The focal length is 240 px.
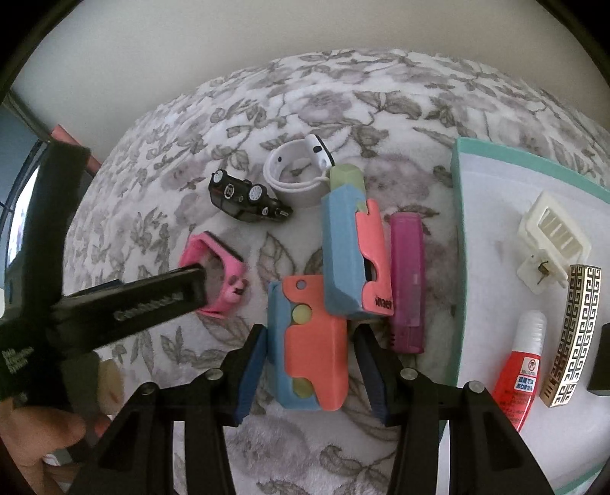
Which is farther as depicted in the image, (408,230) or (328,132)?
(328,132)

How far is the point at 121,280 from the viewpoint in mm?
206

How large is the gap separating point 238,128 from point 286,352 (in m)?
0.240

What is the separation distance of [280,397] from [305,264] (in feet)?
0.262

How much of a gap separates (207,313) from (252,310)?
0.032 metres

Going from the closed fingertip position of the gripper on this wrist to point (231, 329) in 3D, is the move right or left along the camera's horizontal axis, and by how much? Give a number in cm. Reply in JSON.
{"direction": "left", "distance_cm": 5.3}

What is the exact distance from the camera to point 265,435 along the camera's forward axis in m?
0.116

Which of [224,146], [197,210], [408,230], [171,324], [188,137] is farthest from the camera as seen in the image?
[188,137]

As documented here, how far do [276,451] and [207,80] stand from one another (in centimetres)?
63.7

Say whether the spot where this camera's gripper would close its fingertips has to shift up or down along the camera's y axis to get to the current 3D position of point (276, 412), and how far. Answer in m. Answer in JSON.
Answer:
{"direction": "down", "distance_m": 0.049}

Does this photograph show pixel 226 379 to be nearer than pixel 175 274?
Yes

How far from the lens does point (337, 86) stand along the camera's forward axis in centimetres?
20.3

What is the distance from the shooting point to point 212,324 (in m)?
0.151

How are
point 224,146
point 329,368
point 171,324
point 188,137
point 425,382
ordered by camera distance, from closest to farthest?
point 425,382
point 329,368
point 171,324
point 224,146
point 188,137

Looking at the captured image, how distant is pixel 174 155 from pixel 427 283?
0.330m

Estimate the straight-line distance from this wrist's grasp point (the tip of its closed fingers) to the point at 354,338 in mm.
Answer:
30

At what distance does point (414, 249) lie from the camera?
121 millimetres

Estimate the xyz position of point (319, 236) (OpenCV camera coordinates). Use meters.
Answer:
(0.006, -0.020, 0.149)

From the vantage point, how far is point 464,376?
9.5 centimetres

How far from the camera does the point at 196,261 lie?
0.558 feet

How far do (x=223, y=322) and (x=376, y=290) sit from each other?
0.104m

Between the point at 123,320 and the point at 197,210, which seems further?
the point at 197,210

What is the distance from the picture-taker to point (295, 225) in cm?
15.7

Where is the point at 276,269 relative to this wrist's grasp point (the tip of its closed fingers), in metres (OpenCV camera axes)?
(-0.022, -0.036, 0.021)

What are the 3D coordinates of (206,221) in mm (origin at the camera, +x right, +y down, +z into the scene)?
(-88, -40, 185)

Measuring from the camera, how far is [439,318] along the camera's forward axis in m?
0.112

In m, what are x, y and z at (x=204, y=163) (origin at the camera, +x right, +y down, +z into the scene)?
(-0.113, -0.114, 0.218)
